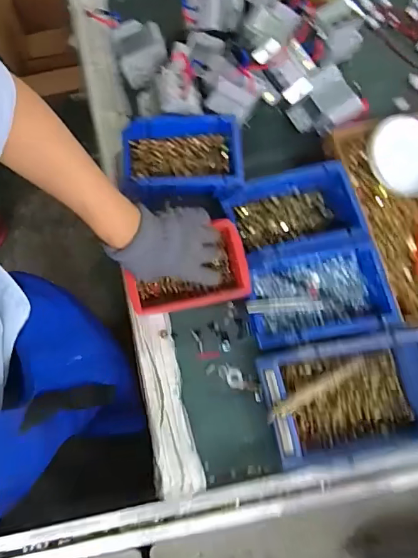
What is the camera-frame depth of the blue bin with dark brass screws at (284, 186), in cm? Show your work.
Opposite edges: (236, 227), (356, 196)
True size parallel to the image plane ≈ 16.3 cm
Size in the image = √((356 - 236)² + (227 - 196)²) = 124 px
Focal length ≈ 440 px
Depth = focal length × true size / size in the image = 440 × 16.3 / 124 = 57.8 cm
